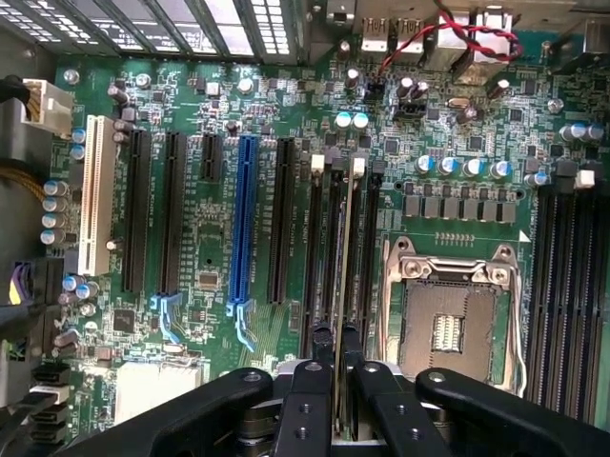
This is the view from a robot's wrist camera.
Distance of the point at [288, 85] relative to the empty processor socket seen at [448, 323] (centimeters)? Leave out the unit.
15.9
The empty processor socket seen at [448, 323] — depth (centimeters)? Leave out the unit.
20.5
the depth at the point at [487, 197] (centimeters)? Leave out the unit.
20.4
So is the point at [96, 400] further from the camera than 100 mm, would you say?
yes
